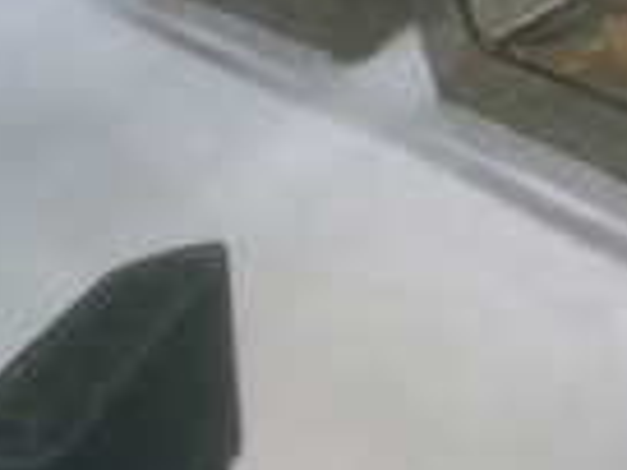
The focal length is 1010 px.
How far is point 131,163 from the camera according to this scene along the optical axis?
0.36 meters

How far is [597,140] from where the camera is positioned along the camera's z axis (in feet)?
0.90

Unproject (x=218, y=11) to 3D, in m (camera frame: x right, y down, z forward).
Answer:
(-0.037, -0.092, 0.426)

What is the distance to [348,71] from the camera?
1.203 feet

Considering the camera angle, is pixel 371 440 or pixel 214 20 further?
pixel 214 20

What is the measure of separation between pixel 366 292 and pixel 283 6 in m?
0.14

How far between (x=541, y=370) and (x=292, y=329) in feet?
0.24

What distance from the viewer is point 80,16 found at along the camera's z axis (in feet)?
1.50

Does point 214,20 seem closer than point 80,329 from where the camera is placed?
No

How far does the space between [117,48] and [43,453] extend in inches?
14.82

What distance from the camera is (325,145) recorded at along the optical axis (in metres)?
0.34

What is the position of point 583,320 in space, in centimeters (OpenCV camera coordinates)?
(6.9, 2.2, 24.8)

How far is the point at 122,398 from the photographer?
7.7 cm

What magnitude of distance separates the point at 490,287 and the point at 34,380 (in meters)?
0.20

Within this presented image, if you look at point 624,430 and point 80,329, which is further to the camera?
point 624,430

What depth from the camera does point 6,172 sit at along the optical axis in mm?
382

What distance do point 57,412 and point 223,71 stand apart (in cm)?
32.7

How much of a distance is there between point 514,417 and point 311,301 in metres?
0.07

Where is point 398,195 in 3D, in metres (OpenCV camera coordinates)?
(0.027, -0.012, 0.308)

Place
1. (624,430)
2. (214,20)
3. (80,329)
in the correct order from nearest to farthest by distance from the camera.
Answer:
(80,329), (624,430), (214,20)

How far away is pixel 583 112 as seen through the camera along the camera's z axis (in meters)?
0.27

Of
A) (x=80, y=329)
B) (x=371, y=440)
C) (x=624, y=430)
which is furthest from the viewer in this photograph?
(x=371, y=440)

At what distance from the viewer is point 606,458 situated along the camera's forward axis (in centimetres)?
21.8
